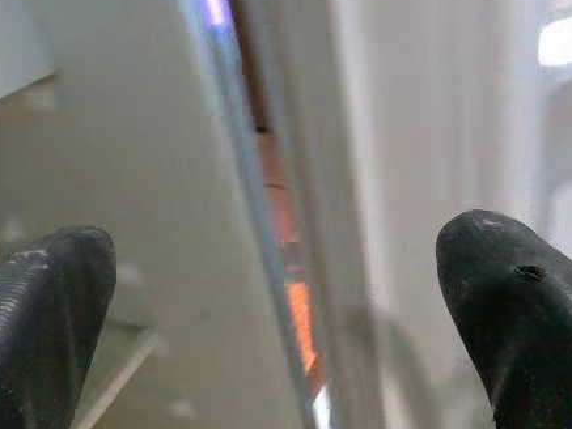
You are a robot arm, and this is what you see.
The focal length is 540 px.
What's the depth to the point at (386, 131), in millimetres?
I'd estimate 222 mm.

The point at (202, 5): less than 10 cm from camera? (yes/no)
No

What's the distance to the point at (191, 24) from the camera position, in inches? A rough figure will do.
It's roughly 9 in from the lens.

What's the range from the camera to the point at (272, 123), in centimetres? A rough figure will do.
The point at (272, 123) sits about 25 cm away.

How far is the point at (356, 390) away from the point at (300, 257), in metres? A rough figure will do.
0.11 m

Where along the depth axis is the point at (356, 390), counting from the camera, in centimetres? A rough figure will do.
34 cm, roughly.

